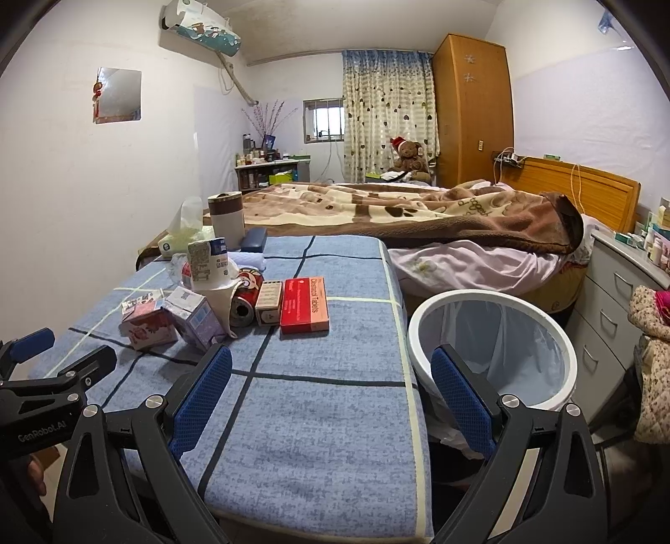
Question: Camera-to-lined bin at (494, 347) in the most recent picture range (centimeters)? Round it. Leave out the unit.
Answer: 35

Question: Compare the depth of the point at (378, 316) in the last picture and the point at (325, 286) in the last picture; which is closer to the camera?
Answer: point at (378, 316) in the last picture

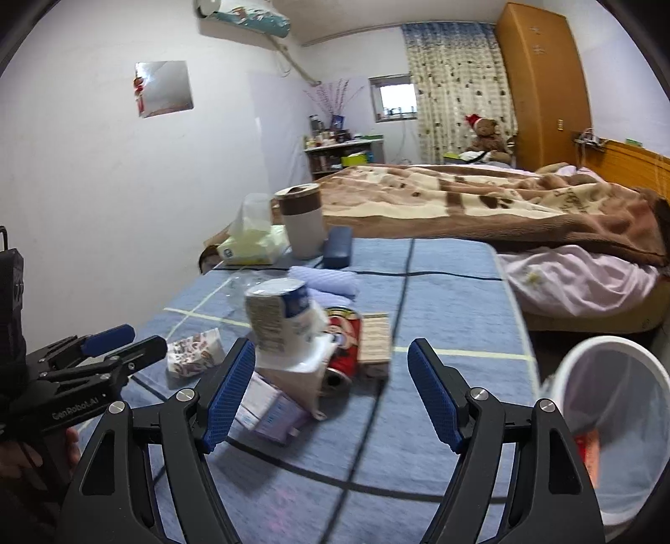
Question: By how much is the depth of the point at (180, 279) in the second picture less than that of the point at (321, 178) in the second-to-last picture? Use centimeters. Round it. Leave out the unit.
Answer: 142

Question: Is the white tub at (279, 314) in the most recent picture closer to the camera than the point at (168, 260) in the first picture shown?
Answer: yep

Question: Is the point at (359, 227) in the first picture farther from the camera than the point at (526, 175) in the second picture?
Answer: nope

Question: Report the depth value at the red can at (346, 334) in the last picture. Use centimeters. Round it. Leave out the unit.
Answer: 24

